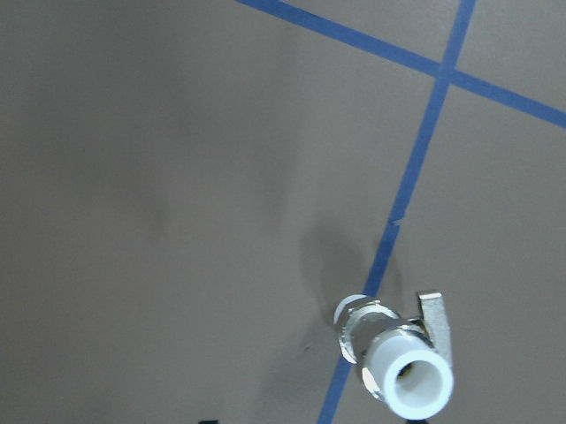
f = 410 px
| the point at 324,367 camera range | 11.2 inches |
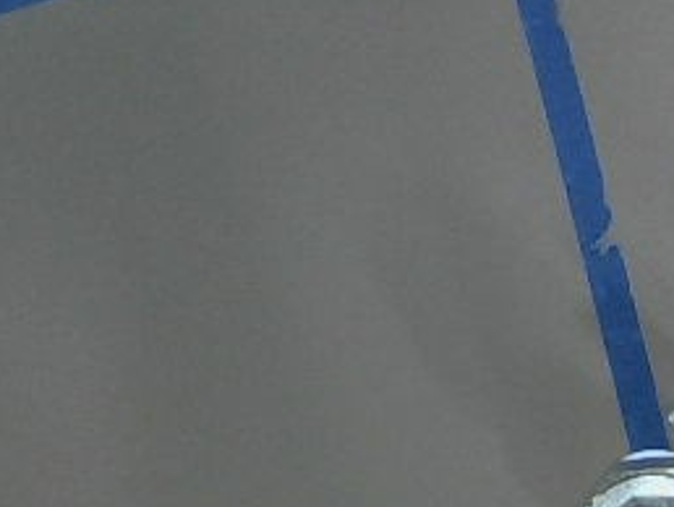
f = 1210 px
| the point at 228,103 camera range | 12.7 inches |
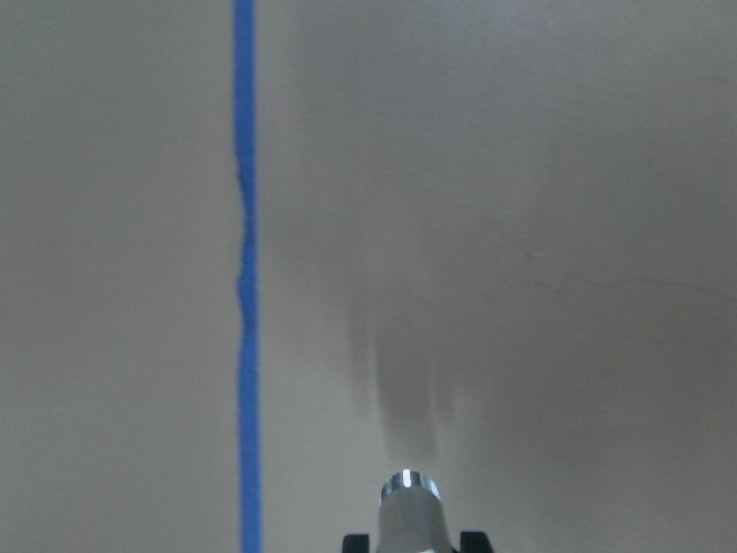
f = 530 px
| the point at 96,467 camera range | 9.9 inches |
